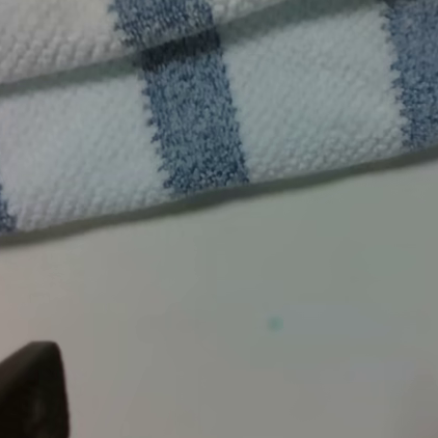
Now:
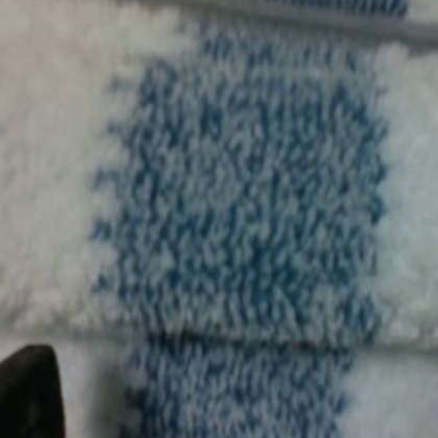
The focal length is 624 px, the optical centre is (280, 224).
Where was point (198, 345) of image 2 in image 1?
[162, 65]
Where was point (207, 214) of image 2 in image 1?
out of view
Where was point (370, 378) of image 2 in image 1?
[230, 56]
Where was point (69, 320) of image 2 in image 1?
[109, 46]
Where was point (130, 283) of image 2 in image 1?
[125, 24]
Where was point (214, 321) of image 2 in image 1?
[157, 29]
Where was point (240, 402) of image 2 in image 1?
[185, 82]
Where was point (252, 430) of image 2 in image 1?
[193, 91]
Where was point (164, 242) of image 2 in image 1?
[131, 5]
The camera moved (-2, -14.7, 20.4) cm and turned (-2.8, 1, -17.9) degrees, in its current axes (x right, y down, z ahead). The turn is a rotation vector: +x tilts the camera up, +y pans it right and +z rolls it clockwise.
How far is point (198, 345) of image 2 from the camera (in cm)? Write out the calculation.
In image 1: (162, 65)
Lens distortion: small
Corrected for the turn = (162, 65) rotated by (2.8, -1, 17.9) degrees = (209, 1)
Disparity in y = 1 − 345 = -344 px
Pixels from centre = 1 − 224 = -223 px
Depth = (focal length × move down − pixels from centre × move ahead) / disparity = (624 × (-14.7) − (-223) × 20.4) / (-344) = (-9172.8 − (-4549.2)) / (-344) = -4623.6 / (-344) = 13.4 cm
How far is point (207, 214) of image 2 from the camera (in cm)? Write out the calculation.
In image 1: out of view, so can't triangulate
Depth ≈ 10.8 cm
